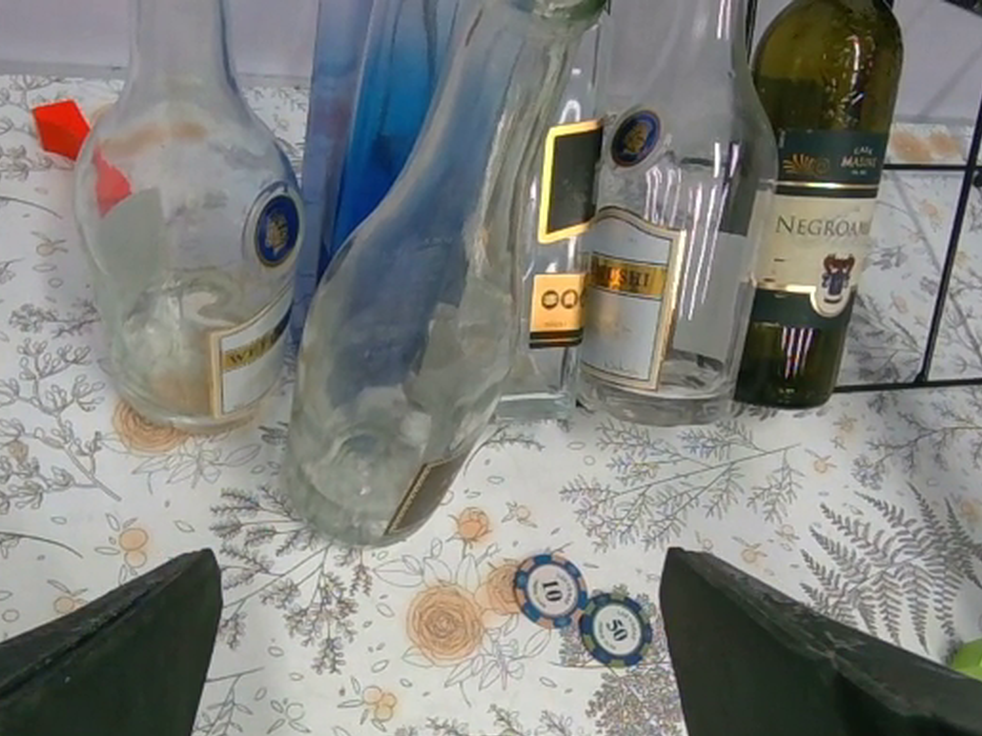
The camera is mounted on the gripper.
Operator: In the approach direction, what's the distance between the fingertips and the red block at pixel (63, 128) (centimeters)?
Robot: 35.9
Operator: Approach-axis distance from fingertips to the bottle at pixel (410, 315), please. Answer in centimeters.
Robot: 12.9
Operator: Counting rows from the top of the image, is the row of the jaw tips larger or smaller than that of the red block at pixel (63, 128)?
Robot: larger
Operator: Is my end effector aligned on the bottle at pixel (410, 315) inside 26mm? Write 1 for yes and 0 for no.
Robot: 0
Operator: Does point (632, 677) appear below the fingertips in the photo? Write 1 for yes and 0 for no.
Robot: 1
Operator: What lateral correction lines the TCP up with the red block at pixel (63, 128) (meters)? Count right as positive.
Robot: -0.218
